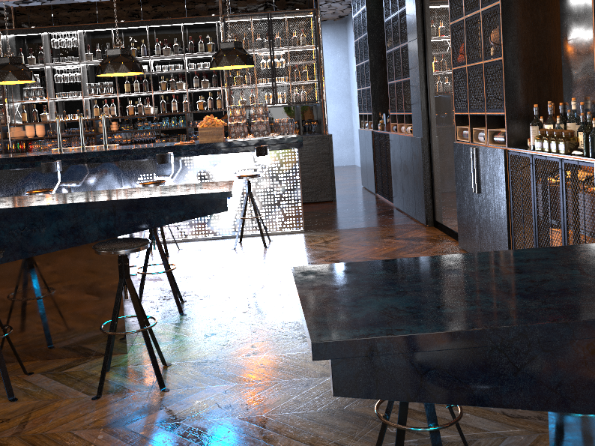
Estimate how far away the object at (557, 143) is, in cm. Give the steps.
Opposite edges: (557, 129), (557, 153)
Physical span ≈ 15.9 cm
Span in pixels = 153 − 129 = 24 px
Focal length ≈ 660 px
Depth = focal length × physical span ÷ span in pixels = 660 × 15.9 ÷ 24 = 437.2 cm
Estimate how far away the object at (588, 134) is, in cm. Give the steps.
Opposite edges: (588, 111), (588, 157)
Physical span ≈ 28.1 cm
Span in pixels = 157 − 111 = 46 px
Depth = focal length × physical span ÷ span in pixels = 660 × 28.1 ÷ 46 = 403.2 cm
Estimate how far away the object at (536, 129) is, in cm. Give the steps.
Opposite edges: (538, 104), (530, 147)
Physical span ≈ 31.4 cm
Span in pixels = √((538 − 530)² + (147 − 104)²) = 44 px
Depth = focal length × physical span ÷ span in pixels = 660 × 31.4 ÷ 44 = 471.0 cm
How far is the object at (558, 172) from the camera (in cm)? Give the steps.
Opposite edges: (536, 171), (592, 171)
Physical span ≈ 42.9 cm
Span in pixels = 592 − 536 = 56 px
Depth = focal length × physical span ÷ span in pixels = 660 × 42.9 ÷ 56 = 505.6 cm
